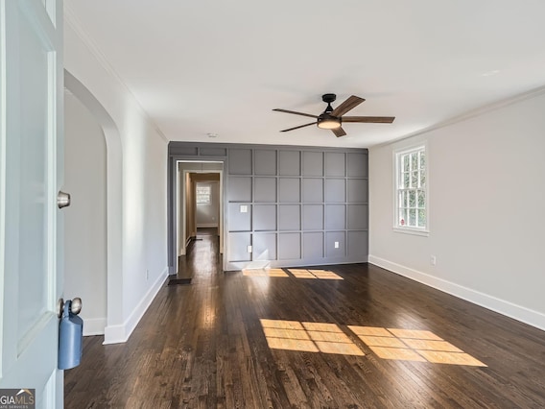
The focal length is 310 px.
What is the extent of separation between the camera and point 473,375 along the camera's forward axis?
2.21 metres

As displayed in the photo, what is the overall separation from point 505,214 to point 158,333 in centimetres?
388

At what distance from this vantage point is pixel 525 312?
10.4ft

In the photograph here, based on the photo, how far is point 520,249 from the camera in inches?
127

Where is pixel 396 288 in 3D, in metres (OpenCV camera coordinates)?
(1.80, 1.22, 4.45)

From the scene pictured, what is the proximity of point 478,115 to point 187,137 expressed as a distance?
13.9ft

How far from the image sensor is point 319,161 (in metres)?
6.14

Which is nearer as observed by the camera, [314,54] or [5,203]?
[5,203]

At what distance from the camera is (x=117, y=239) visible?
286cm

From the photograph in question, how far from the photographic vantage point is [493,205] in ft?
11.6

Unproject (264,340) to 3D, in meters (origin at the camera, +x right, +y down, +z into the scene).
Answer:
(-0.07, 1.25, 2.85)

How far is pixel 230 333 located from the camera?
3003 mm

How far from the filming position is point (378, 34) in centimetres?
203

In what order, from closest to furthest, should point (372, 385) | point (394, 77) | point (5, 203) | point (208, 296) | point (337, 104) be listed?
point (5, 203) → point (372, 385) → point (394, 77) → point (337, 104) → point (208, 296)

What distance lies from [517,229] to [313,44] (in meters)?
2.94

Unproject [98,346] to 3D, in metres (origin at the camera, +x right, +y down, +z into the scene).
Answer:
(-1.54, 1.25, 2.79)

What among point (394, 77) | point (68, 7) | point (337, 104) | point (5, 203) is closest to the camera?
point (5, 203)

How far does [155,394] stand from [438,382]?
194 centimetres

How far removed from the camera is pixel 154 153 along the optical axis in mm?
4460

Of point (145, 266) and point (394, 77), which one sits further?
point (145, 266)

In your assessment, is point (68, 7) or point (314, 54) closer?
point (68, 7)

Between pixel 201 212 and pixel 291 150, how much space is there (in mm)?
8764

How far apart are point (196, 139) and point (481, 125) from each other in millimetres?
4248
